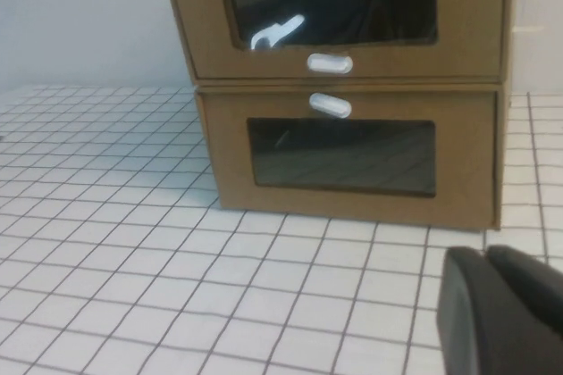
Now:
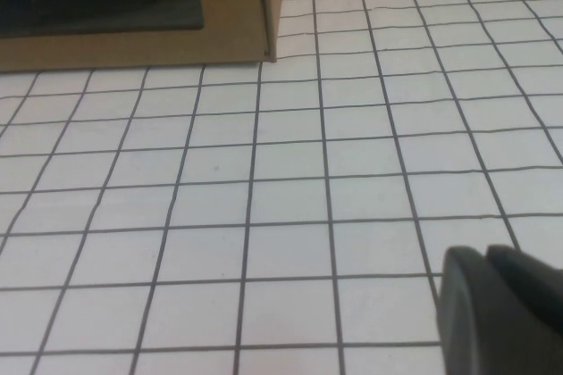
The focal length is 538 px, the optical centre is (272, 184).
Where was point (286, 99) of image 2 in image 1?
hidden
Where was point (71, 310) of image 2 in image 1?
out of view
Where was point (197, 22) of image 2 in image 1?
[428, 191]
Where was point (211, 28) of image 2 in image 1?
[442, 197]
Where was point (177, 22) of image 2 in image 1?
[411, 190]
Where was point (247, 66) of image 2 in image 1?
[472, 232]
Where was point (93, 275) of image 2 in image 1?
out of view
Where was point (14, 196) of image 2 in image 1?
[271, 328]
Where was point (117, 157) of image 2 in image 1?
[353, 306]
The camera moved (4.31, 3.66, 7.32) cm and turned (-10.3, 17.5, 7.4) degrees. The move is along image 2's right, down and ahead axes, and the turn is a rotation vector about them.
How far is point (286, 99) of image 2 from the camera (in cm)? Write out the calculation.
Match in image 1: hidden, so can't triangulate
Depth ≈ 41.2 cm
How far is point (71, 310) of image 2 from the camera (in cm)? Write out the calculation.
Match in image 1: out of view, so can't triangulate
Depth ≈ 27.5 cm
